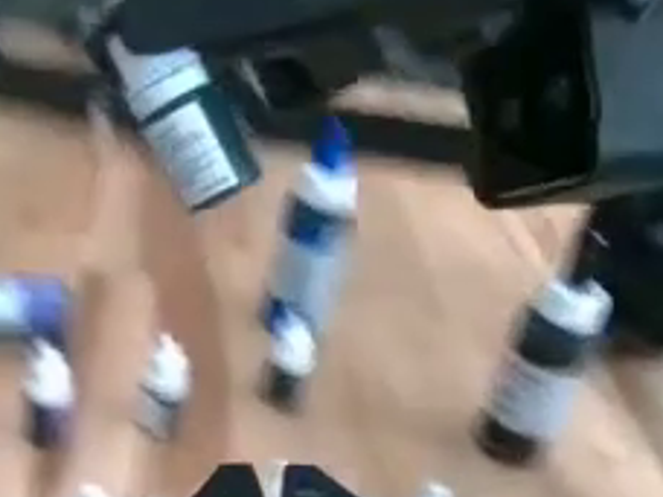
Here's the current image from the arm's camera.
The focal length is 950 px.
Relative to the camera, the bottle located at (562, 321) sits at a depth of 0.42 m.
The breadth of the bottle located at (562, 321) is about 0.03 m.
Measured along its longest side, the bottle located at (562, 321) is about 0.12 m.
